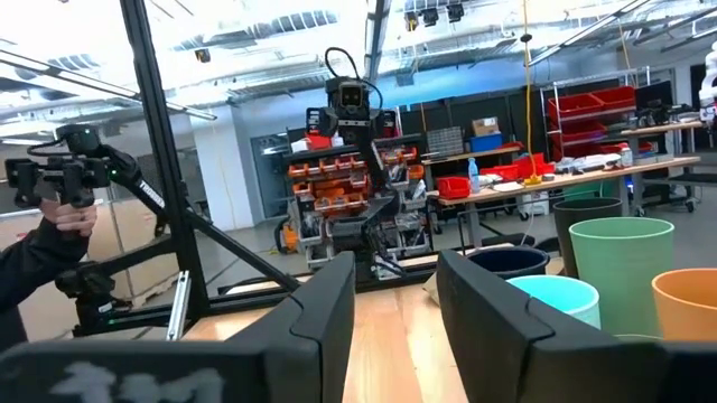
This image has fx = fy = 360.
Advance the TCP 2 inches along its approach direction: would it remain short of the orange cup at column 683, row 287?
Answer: Yes.
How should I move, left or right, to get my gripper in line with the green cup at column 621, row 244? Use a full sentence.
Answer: The green cup at column 621, row 244 is positioned to the gripper's right.
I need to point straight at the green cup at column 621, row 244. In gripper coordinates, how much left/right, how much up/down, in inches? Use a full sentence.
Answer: Aligning the claw with the green cup at column 621, row 244 in gripper coordinates takes 9.0 inches right and 3.8 inches down.
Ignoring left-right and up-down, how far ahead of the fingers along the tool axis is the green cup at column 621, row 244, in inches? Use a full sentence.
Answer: Projected onto the approach axis, the distance from the fingertips to the green cup at column 621, row 244 comes to 7.9 inches.
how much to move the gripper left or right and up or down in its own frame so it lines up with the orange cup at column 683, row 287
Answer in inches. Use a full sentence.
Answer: The sideways and vertical offset from the gripper's axis to the orange cup at column 683, row 287 is 9.5 inches right and 4.1 inches down.
